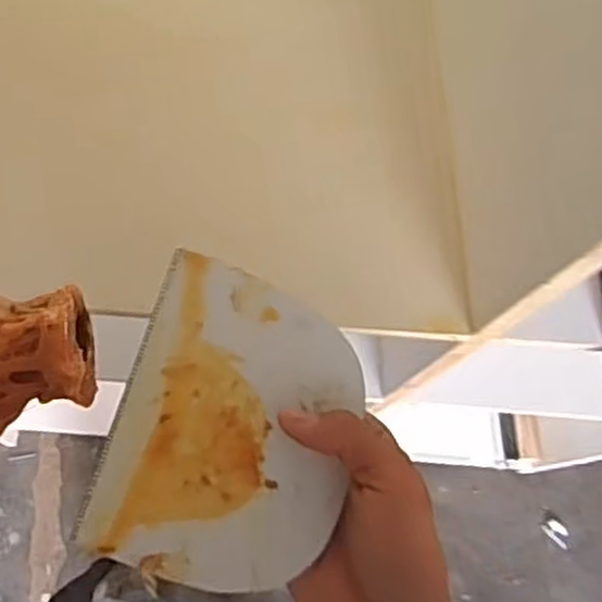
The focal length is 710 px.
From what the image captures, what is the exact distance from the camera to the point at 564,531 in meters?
1.421

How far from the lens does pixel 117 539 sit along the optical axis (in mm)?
360

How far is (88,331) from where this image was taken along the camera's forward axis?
12.24 inches

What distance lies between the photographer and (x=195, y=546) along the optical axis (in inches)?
14.65

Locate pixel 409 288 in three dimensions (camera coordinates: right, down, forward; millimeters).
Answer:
(86, -17, 641)

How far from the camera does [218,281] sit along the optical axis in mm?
375

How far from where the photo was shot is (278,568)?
1.266 feet

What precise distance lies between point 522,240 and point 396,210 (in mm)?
106

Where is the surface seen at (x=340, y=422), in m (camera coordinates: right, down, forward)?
(0.016, 0.054, 0.376)

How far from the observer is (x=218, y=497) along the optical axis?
375mm

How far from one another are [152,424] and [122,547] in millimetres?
56

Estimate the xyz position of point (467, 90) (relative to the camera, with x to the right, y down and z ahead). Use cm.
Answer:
(14.8, -19.3, 65.5)

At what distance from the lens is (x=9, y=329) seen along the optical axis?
0.280 m

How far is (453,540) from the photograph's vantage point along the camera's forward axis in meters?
1.390
